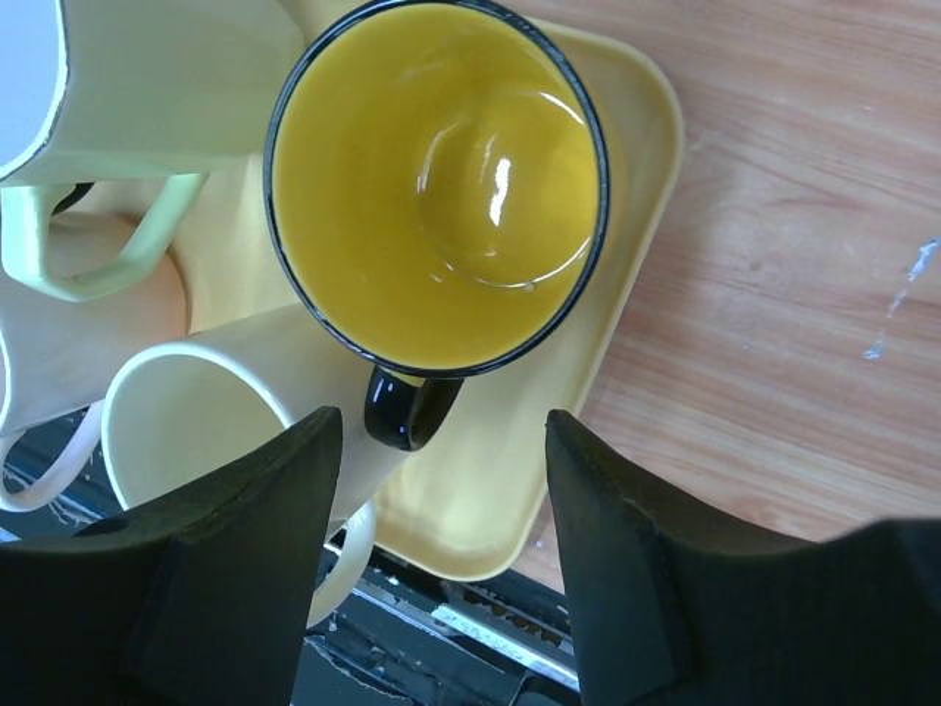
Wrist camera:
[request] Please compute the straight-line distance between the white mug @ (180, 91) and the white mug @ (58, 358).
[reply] 11.5 centimetres
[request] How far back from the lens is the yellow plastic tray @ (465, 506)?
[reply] 25.4 centimetres
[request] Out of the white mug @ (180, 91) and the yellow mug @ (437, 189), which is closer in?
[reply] the white mug
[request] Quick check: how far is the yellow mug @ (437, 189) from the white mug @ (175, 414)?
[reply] 12.5 centimetres
